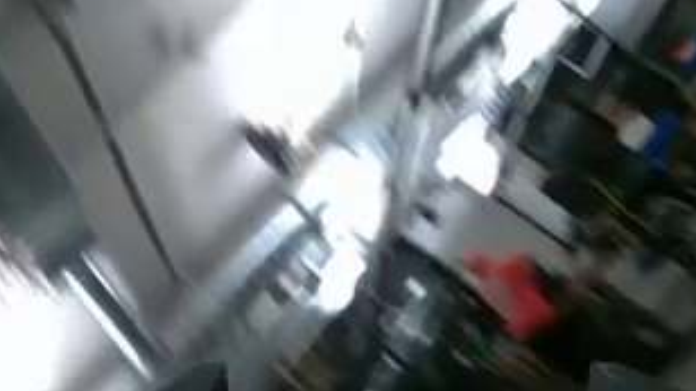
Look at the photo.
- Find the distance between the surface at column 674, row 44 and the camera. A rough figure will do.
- About 13 feet.
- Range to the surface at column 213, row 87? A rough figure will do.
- The depth is 10 feet.
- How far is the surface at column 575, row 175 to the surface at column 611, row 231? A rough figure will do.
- My estimate is 1 foot.
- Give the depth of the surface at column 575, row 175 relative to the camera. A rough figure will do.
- Maybe 13 feet.
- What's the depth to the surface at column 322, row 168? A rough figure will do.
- I'd say 13 feet.
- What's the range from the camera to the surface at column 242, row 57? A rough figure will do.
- Around 10 feet.
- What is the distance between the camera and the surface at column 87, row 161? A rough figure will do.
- It's about 10 feet away.
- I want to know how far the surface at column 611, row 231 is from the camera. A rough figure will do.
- Roughly 13 feet.
